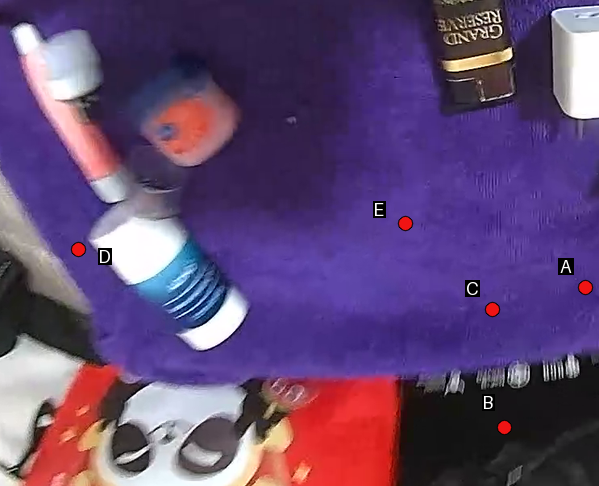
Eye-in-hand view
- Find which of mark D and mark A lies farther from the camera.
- Mark D.
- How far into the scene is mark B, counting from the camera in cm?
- 22.4 cm.
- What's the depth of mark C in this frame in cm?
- 21.1 cm.
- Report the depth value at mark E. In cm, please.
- 20.2 cm.
